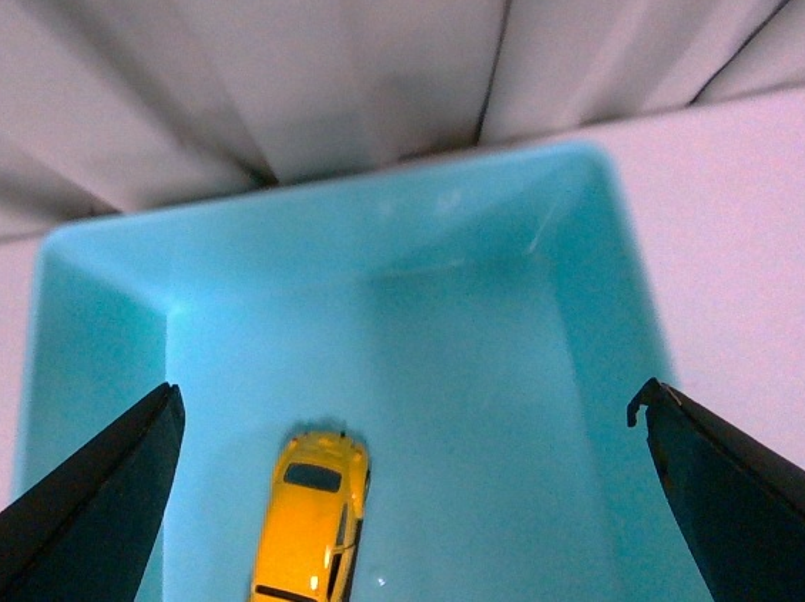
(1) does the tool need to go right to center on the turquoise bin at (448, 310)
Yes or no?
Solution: yes
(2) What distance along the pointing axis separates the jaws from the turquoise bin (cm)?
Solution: 17.9
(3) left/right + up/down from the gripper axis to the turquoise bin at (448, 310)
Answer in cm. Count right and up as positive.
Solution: [4.4, -10.5]
